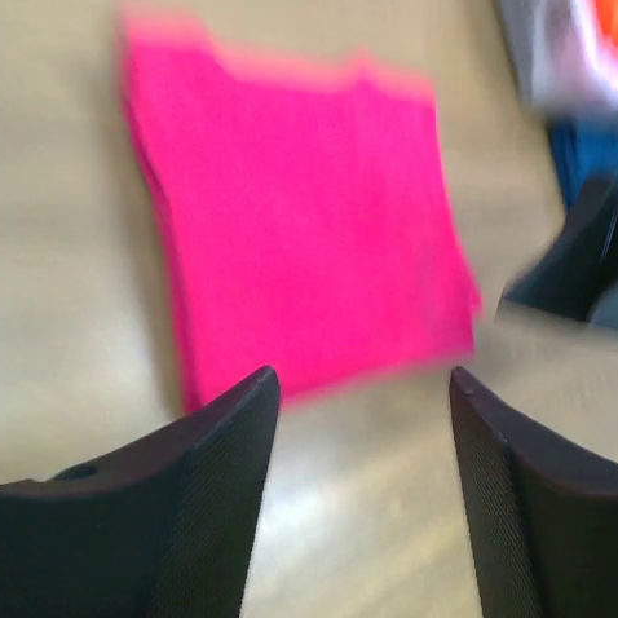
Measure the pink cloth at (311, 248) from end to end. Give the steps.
True span ~ 22.1 cm
Edges: (274, 60), (338, 382)
Apparent span = sqrt((338 - 274)**2 + (382 - 60)**2) = 328 px
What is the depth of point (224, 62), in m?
0.293
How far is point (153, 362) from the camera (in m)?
0.257
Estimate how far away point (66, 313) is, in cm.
23.5
